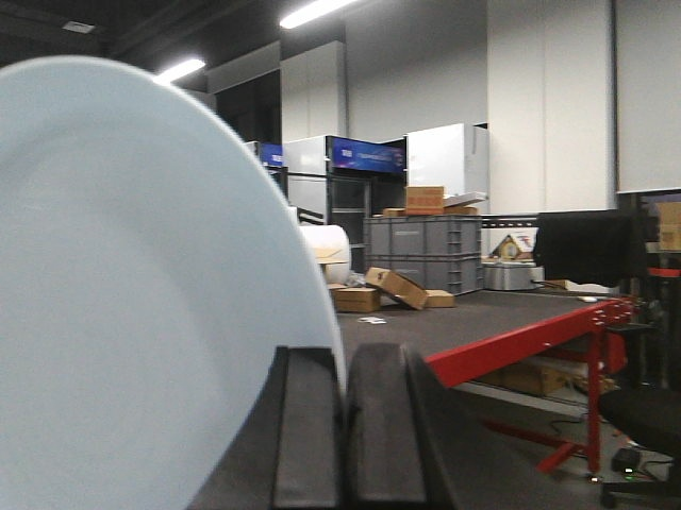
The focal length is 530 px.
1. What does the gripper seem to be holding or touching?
It seems to be holding the edge of a pale, smooth, round object that looks like a plate.
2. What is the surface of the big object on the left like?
Smooth and plain, without a pattern
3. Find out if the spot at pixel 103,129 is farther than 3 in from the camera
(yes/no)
yes
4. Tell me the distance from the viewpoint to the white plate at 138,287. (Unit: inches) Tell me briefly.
Looks like 6.0 in.
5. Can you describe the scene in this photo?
A large, pale, smooth round object fills the left side, next to dark gripper fingers at the bottom. Behind it is a workshop-like room with a dark-topped table on a red frame, cardboard boxes and grey crates. A black chair is at the right, and strip lights hang from the ceiling.
